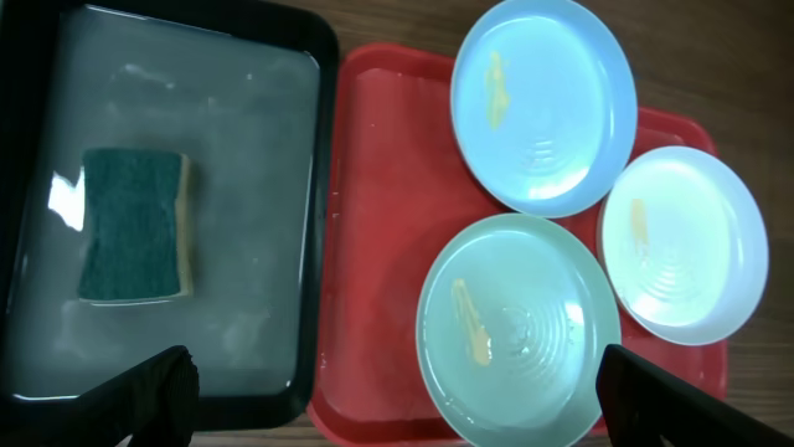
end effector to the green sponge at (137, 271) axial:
12.8 cm
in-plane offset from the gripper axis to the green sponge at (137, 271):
left by 15.3 cm and down by 5.6 cm
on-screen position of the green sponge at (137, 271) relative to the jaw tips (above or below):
above
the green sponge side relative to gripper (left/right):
left
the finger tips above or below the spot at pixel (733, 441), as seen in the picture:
above
